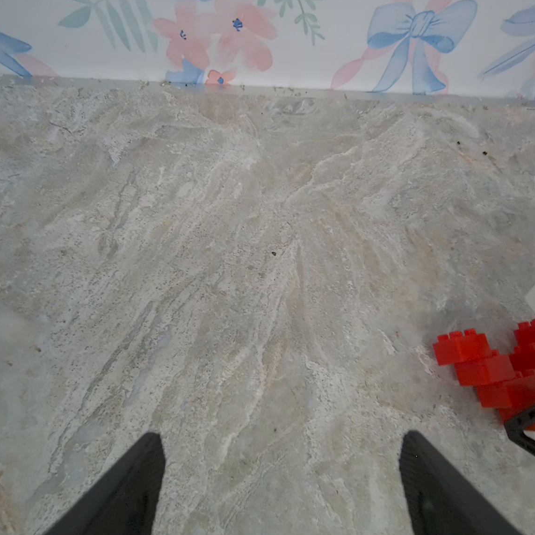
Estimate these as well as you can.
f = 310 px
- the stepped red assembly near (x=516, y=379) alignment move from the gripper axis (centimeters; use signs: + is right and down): [+19.9, +11.5]
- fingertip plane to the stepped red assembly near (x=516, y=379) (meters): 0.135
